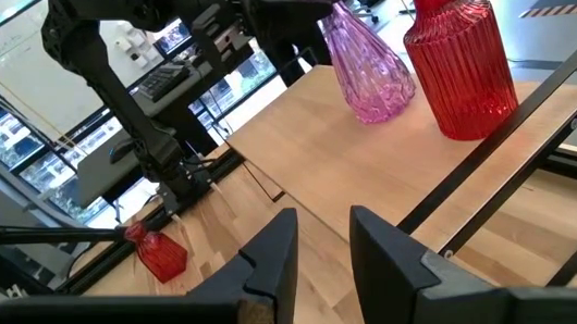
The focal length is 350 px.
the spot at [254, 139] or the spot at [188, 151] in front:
The spot at [254, 139].
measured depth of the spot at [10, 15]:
258 centimetres.
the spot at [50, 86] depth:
278 centimetres.
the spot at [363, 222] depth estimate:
9 centimetres.
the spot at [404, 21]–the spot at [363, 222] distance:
344 centimetres.
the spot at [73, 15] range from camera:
51 centimetres.
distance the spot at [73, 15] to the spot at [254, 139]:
32 centimetres.
